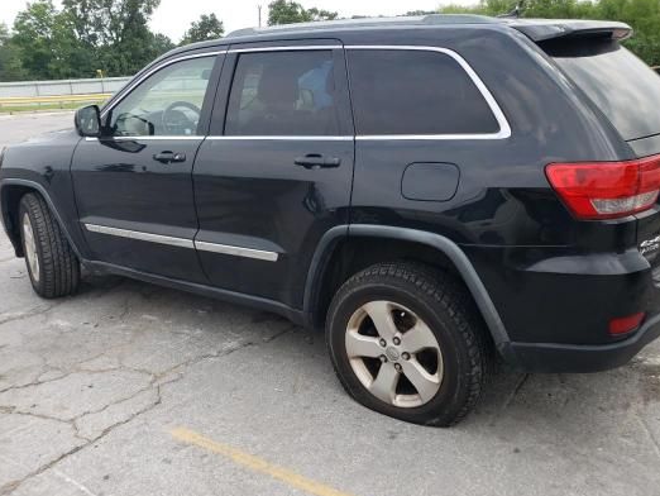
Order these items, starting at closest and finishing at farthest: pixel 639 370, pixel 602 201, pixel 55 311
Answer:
pixel 602 201, pixel 639 370, pixel 55 311

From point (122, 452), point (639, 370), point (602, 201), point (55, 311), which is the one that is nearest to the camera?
point (602, 201)

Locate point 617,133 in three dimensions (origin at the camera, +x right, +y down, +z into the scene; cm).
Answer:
(113, -45, 255)

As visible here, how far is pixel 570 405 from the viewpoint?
322cm

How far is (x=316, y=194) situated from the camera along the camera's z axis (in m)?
3.13

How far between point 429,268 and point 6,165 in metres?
3.52

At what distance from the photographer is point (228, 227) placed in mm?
3588

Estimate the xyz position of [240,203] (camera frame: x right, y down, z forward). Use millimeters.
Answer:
(-477, -240, 3473)

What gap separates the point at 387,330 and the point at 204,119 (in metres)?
1.63

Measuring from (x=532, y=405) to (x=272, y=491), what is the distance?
140cm

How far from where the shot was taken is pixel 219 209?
3.59 m

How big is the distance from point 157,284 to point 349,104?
188cm

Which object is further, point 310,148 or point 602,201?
point 310,148

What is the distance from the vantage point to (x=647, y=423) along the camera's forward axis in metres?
3.03

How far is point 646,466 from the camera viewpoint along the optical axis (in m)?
2.71

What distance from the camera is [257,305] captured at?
144 inches

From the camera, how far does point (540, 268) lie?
8.43 ft

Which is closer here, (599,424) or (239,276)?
(599,424)

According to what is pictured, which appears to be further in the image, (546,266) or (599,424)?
(599,424)

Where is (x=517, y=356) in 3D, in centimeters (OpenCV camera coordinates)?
(80, 46, 275)

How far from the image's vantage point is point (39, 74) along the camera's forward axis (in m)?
77.1

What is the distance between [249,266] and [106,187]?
1286mm

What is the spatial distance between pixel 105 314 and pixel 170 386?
1347 mm
